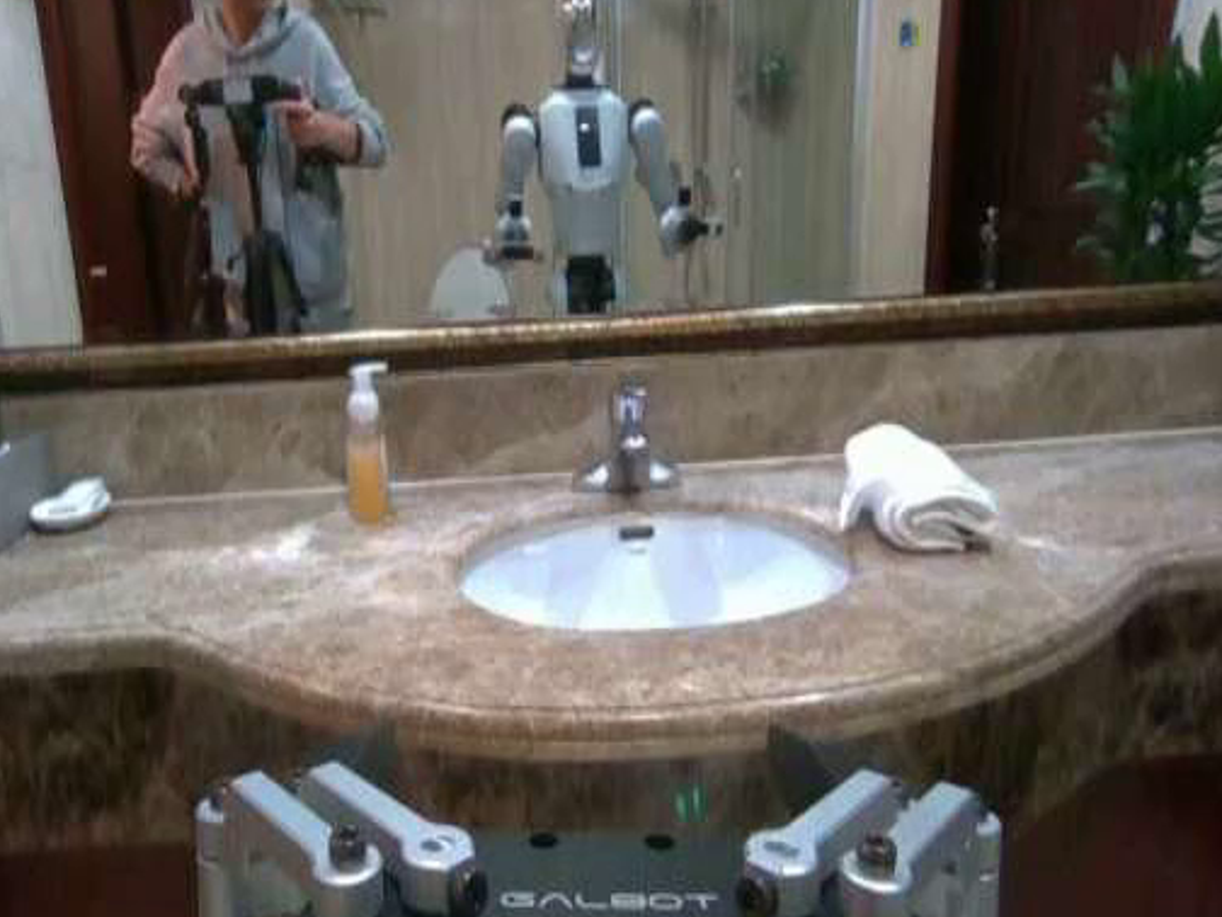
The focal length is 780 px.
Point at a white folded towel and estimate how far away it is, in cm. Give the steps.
Location: (915, 491)
Endpoints: (898, 549), (936, 444)
Apparent span = sqrt((936 - 898)**2 + (549 - 444)**2) = 112 px
Physical span ~ 13.1 cm
Distance = focal length * physical span / apparent span = 780 * 13.1 / 112 = 91.2 cm
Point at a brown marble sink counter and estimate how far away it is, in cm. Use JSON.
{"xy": [195, 619], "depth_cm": 80.3}
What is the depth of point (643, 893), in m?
0.126
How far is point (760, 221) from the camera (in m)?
3.292
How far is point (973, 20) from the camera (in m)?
2.029
